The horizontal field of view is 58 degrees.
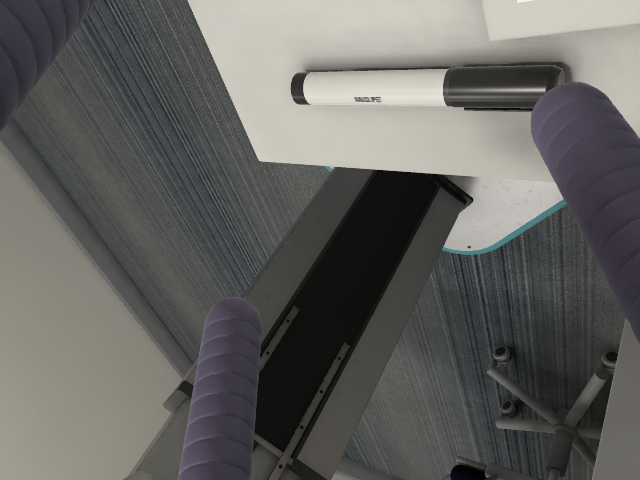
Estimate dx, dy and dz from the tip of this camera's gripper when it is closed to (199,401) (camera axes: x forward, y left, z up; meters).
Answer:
(0.005, 0.025, -0.063)

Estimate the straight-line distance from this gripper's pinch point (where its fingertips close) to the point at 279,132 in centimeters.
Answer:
22.9

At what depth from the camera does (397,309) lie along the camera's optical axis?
96.3 centimetres

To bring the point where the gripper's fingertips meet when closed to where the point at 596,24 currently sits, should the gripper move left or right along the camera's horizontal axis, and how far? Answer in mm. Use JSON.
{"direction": "right", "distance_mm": 105}

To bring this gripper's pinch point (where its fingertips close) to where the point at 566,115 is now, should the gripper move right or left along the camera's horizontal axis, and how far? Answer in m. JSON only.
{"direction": "right", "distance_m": 0.054}

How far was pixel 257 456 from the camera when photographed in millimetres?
779

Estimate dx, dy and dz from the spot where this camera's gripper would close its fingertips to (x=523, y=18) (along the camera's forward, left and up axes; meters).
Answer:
(0.083, -0.083, 0.062)

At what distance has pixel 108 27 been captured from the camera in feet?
5.503

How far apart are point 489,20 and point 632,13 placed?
5.0 centimetres

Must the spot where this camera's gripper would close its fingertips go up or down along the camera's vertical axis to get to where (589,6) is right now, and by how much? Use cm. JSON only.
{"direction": "up", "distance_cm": 6.1}

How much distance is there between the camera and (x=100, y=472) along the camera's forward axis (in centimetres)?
297.7

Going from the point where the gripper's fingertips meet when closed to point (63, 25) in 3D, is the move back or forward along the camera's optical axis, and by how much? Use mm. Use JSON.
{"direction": "back", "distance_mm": 59}

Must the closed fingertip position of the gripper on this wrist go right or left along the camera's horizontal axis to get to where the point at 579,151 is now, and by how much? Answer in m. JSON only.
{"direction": "right", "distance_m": 0.053}

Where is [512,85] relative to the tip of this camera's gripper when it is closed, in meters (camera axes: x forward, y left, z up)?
(0.109, -0.087, 0.043)

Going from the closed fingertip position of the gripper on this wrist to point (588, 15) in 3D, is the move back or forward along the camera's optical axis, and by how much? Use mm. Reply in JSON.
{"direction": "forward", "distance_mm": 71}

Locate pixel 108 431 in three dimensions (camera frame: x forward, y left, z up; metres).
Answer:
(2.987, 1.087, -0.984)

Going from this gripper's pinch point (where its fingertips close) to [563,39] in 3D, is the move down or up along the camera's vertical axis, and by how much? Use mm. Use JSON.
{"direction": "up", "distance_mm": 60}

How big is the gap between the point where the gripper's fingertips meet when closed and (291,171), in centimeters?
162.2
